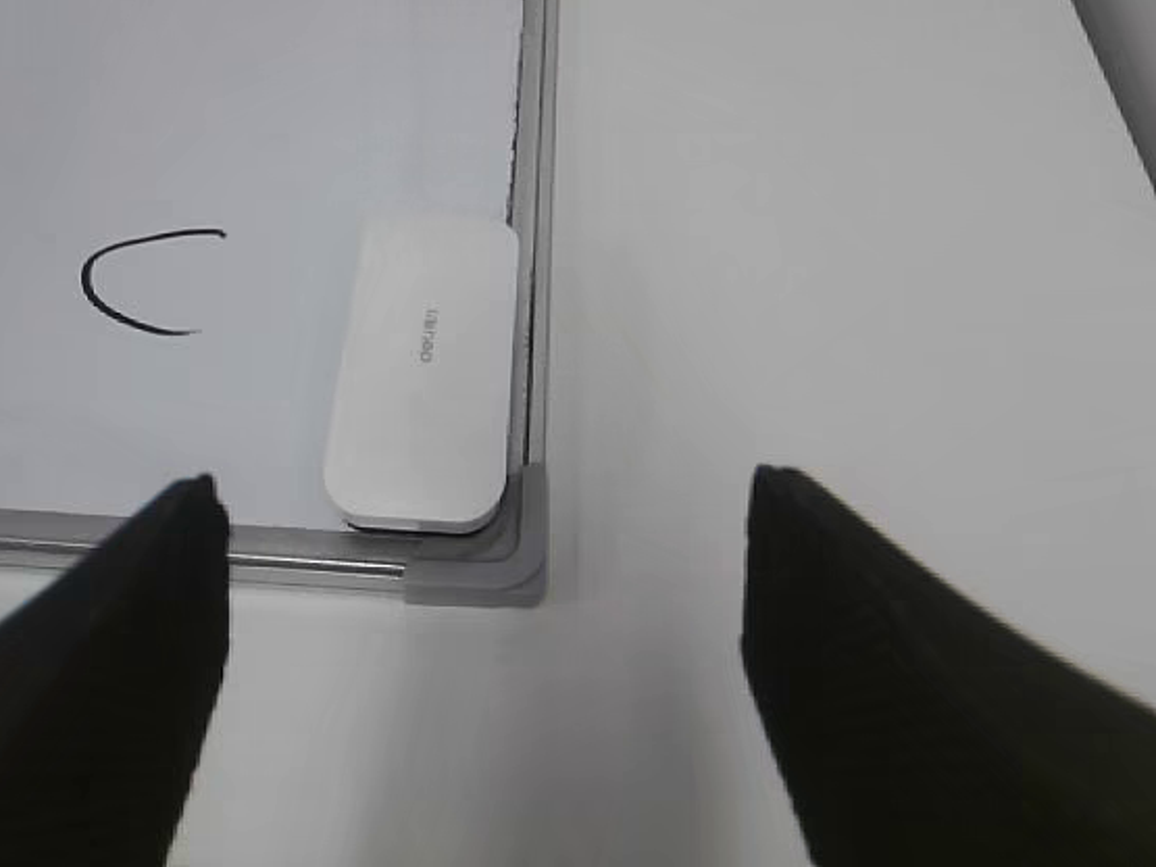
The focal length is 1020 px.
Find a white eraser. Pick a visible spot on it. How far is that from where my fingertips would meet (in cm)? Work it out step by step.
Where the fingertips would meet: at (484, 542), depth ≈ 12.1 cm
White eraser: at (417, 440), depth ≈ 35.3 cm
Ahead = object depth - fingertip depth = 35.3 - 12.1 = 23.2 cm
Right of the fingertips ≈ -2.5 cm
Down from the fingertips ≈ 1.3 cm
Straight-line distance = sqrt(ahead^2 + right^2 + down^2) = sqrt(23.2^2 + (-2.5)^2 + 1.3^2) = 23.4 cm
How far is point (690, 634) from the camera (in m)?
0.341
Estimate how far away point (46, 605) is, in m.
0.089
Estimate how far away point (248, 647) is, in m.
0.336
